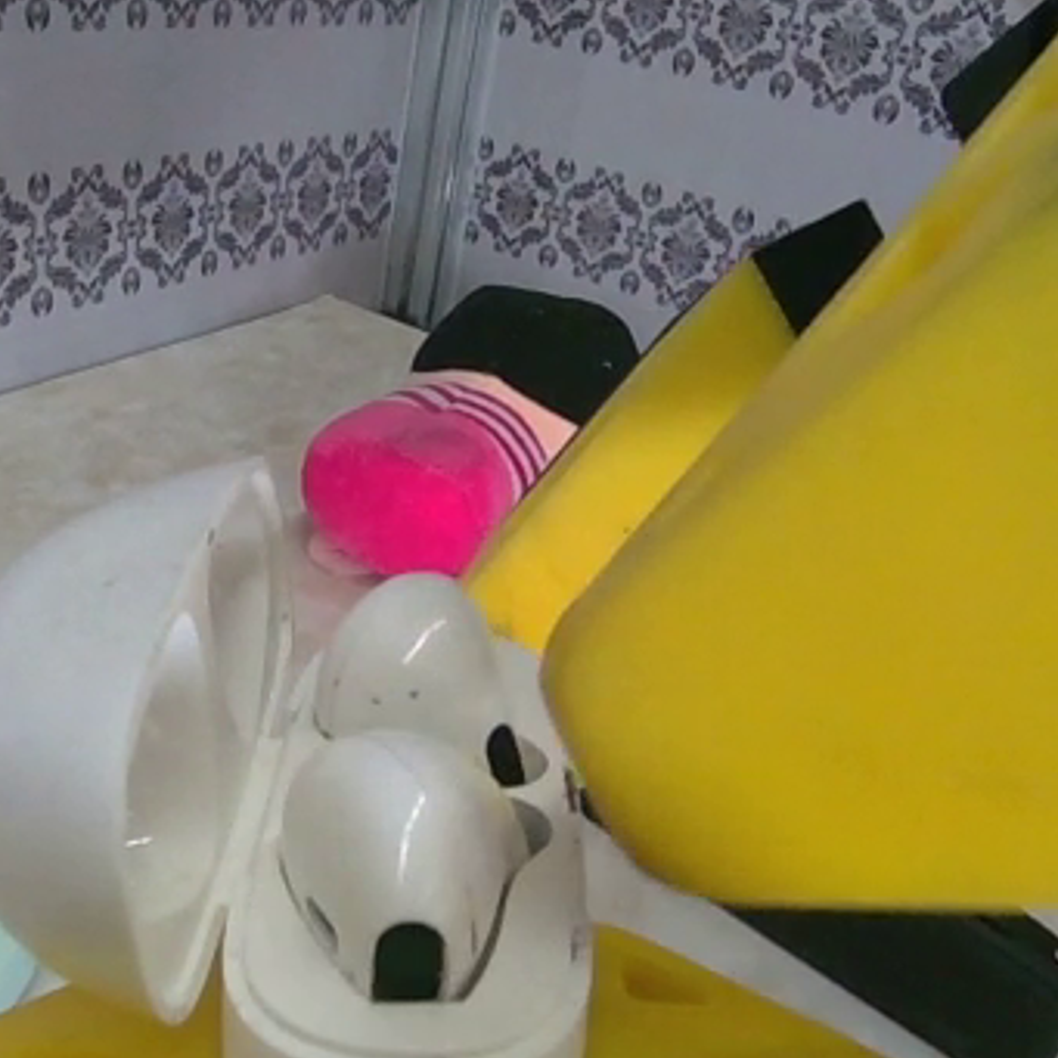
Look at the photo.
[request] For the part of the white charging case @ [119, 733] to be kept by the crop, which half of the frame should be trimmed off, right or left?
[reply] Right
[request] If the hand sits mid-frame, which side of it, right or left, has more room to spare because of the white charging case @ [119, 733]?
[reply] Right
